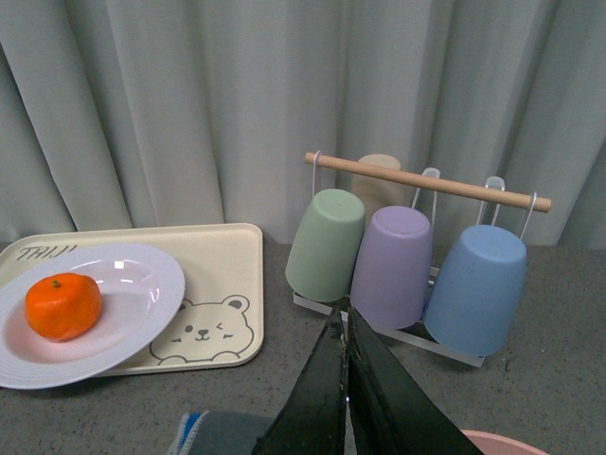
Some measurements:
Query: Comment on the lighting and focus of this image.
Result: The scene is evenly lit with soft light, and the objects are reasonably sharp.
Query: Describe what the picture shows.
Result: A black gripper reaches over a dark grey surface where a plate holding an orange fruit rests on a cream bear-patterned tray, beside a rack of upside-down pastel cups in front of a grey curtain.
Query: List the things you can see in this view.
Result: There is an orange fruit on a white plate, a cream tray with a bear design, a rack of pastel cups with a wooden bar, a grey curtain, part of a pink round object, a folded-looking dark cloth item and a black gripper.
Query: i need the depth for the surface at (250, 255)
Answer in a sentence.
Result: The camera sees the surface at (250, 255) at a depth of 56.9cm.
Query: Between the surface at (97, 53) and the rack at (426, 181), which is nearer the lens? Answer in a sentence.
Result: Weighing the rack at (426, 181) against the surface at (97, 53) for camera distance, the nearer is the rack at (426, 181).
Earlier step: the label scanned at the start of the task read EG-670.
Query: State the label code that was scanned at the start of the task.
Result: The scanned label code was EG-670.
